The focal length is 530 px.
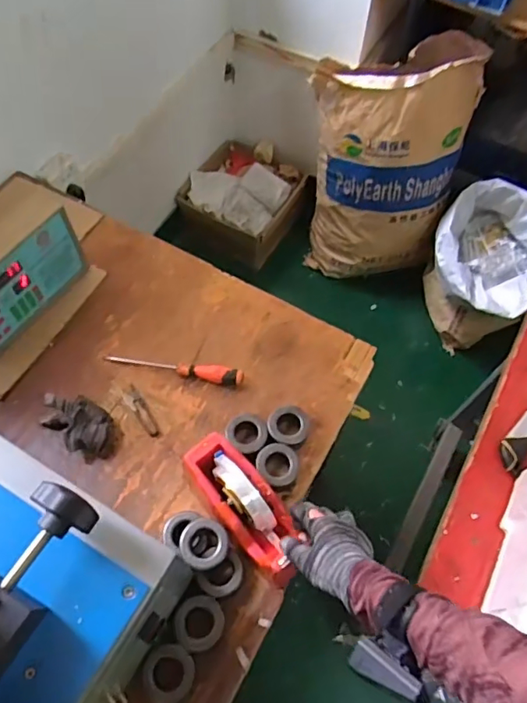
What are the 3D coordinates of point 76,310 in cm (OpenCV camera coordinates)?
(-31.2, -6.8, 88.1)

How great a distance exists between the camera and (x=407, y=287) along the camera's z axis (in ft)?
5.314

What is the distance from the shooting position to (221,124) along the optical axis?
5.404ft

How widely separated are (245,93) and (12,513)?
144.4 centimetres

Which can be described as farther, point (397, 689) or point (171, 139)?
point (171, 139)

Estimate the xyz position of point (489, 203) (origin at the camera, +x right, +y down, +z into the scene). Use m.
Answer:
(0.633, -0.413, 1.478)

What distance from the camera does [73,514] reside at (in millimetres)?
482

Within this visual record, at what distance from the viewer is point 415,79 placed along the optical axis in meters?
1.190

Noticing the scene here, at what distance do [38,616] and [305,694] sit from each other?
3.015 feet

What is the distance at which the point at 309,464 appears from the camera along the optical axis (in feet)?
2.542

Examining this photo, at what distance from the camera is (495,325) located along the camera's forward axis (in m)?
1.424

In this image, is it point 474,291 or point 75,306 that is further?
point 474,291

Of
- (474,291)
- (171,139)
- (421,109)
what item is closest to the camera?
(421,109)

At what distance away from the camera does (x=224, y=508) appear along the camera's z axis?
665 millimetres

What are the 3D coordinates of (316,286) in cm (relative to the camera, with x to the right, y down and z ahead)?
(16.9, -20.6, 167.7)

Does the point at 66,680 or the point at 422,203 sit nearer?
the point at 66,680

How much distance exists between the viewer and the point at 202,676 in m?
0.646

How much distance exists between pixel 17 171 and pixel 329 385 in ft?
2.446

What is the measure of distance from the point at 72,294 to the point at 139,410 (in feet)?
0.805

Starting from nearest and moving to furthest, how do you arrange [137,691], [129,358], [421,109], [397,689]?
[397,689] < [137,691] < [129,358] < [421,109]

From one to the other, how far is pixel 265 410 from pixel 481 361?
99.6cm

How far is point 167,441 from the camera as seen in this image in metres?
0.783

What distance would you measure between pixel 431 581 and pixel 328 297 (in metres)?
1.084
